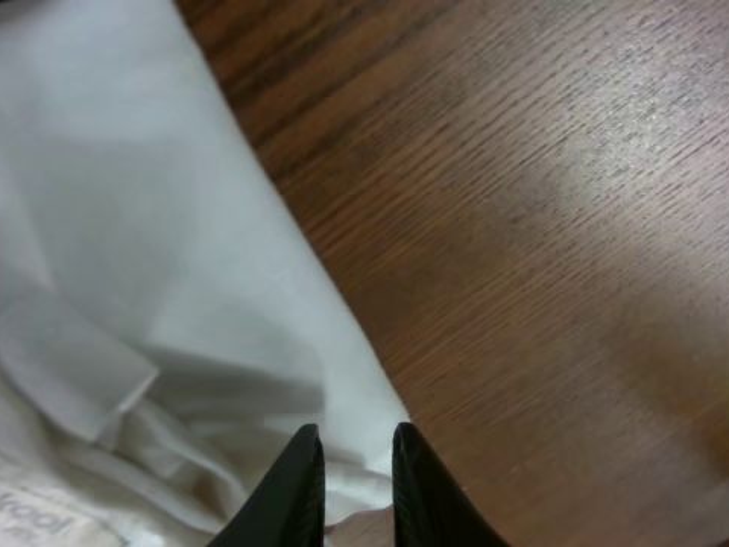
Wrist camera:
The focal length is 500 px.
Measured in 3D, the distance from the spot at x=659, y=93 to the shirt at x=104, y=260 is 0.148 meters.
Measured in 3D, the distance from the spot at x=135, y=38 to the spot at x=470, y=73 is 0.074 meters.
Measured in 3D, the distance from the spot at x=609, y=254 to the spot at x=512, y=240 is 0.034 meters.
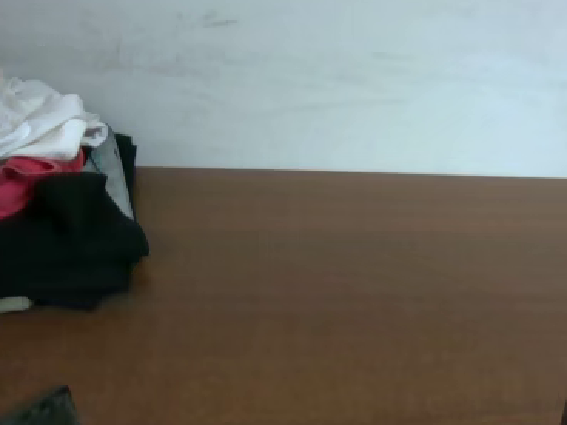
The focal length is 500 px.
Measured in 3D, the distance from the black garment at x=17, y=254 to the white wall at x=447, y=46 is 0.478 meters.
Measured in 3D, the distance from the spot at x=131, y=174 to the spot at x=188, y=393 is 0.320 meters.
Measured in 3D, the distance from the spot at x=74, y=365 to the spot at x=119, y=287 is 0.071 meters.
